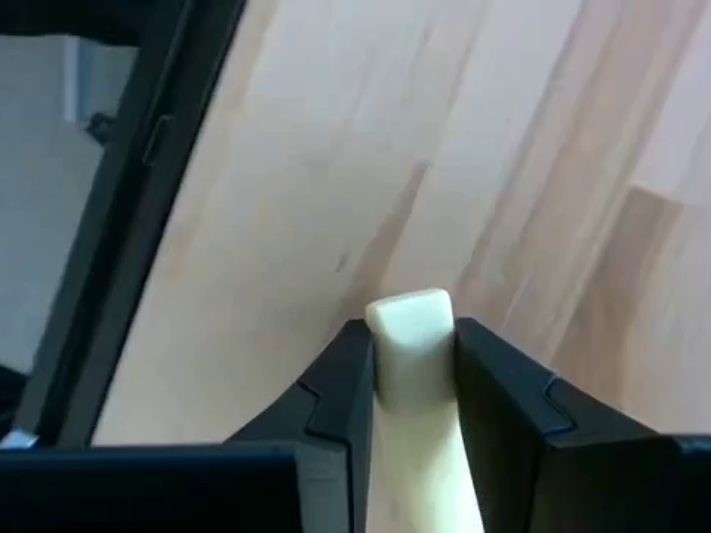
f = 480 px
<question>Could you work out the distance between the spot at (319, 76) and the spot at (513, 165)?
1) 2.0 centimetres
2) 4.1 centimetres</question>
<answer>2)</answer>
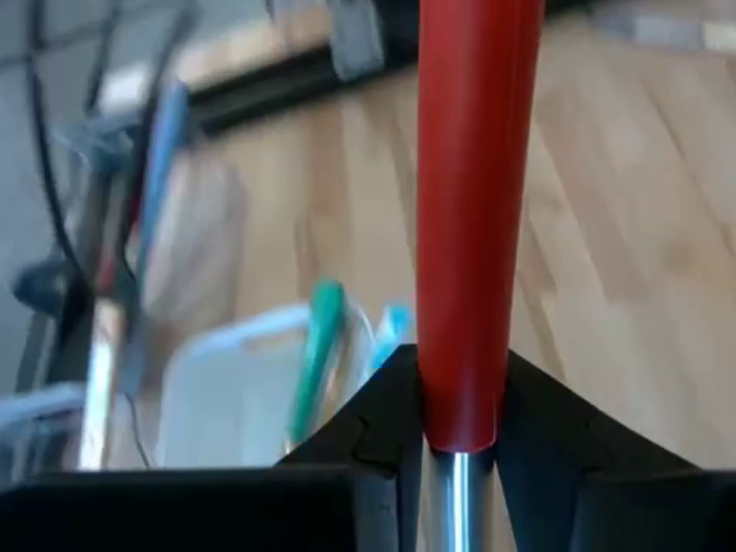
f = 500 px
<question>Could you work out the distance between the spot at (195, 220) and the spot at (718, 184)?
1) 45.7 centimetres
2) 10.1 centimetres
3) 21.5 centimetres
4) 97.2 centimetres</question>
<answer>1)</answer>
